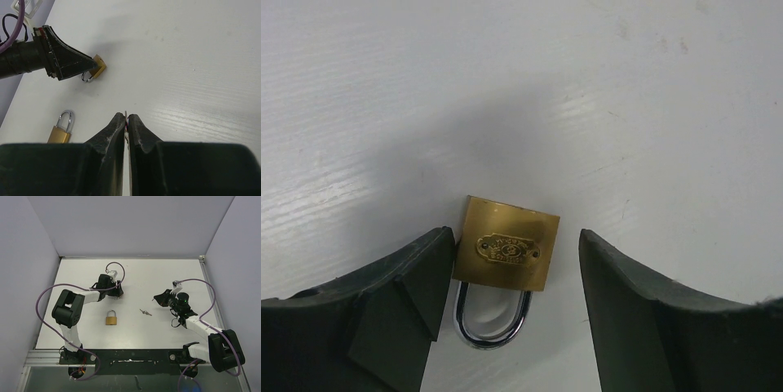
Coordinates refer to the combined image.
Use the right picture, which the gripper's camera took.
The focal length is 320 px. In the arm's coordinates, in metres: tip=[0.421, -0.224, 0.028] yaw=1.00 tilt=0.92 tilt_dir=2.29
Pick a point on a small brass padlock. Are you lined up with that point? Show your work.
Small brass padlock: pixel (507, 253)
Spot straight below the gripper: (512, 232)
Gap right in the picture ≈ -0.003 m
Gap up in the picture ≈ -0.010 m
Picture right, in the arm's axes = (cos(yaw), sin(yaw)) = (cos(1.00), sin(1.00)) = (0.540, 0.841)
Picture up, in the arm's axes = (-sin(yaw), cos(yaw)) = (-0.841, 0.540)
Move = gap right × picture right + gap up × picture up = -0.003 × (0.540, 0.841) + (-0.010) × (-0.841, 0.540) = (0.007, -0.008) m
Goal = tip + move = (0.421, -0.224) + (0.007, -0.008) = (0.428, -0.232) m
Distance to move = √(0.007² + (-0.008)²) = 0.011 m
Lined up (within 0.02 m)? 0.011 < 0.02, so yes
